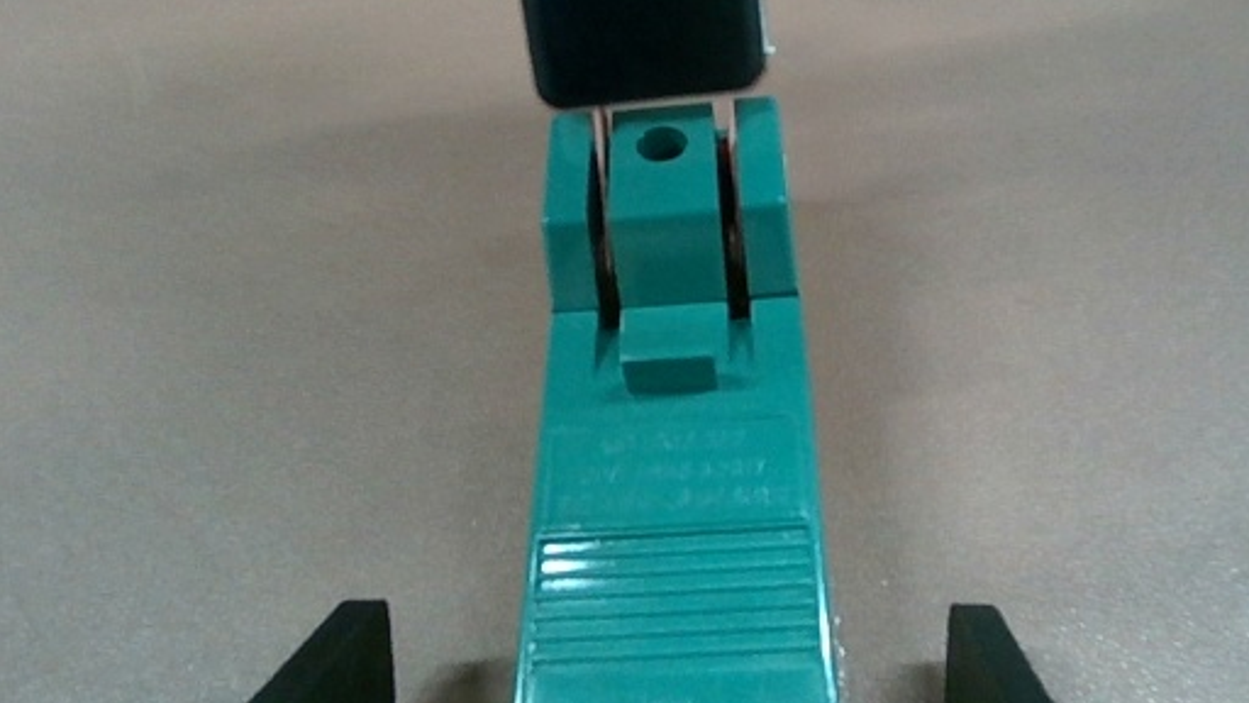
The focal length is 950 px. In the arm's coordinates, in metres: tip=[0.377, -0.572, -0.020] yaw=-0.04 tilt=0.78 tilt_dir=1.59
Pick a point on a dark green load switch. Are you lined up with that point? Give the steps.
Dark green load switch: at (674, 533)
Going straight down, the gripper lands at: (670, 658)
Gap right in the image: about 0.006 m
Gap up in the image: about 0.002 m
Image right, in the arm's axes = (cos(yaw), sin(yaw)) = (cos(-0.04), sin(-0.04)) = (0.999, -0.040)
Image up, in the arm's axes = (-sin(yaw), cos(yaw)) = (0.040, 0.999)
Move = gap right * image right + gap up * image up = 0.006 * (0.999, -0.040) + 0.002 * (0.040, 0.999) = (0.006, 0.002) m
New position = tip + move = (0.377, -0.572) + (0.006, 0.002) = (0.383, -0.570) m
Length of the move = sqrt(0.006^2 + 0.002^2) = 0.006 m
Lined up (within 0.02 m)? 0.006 < 0.02, so yes
